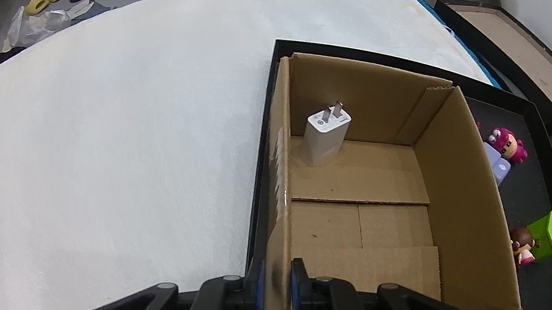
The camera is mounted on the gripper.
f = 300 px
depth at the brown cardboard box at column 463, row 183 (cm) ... 20.0
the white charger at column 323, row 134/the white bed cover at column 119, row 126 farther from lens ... white bed cover
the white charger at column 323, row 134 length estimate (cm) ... 5.3
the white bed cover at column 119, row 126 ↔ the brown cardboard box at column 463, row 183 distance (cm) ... 32.1
